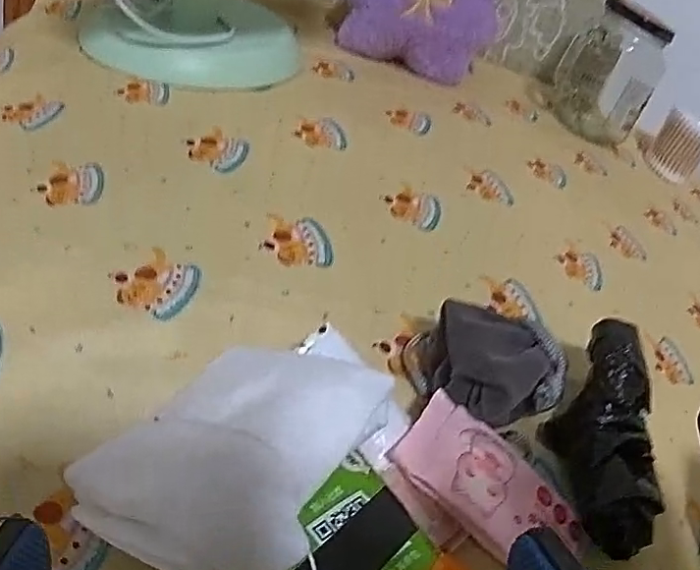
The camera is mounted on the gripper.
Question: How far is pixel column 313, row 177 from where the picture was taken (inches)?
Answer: About 13.4in.

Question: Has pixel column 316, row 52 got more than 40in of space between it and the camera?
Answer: no

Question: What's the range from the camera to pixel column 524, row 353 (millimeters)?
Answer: Its depth is about 231mm.

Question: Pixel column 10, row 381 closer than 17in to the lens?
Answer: yes

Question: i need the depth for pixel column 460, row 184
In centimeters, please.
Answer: Roughly 38.8cm.

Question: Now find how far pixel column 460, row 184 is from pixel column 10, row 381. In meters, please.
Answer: roughly 0.294m

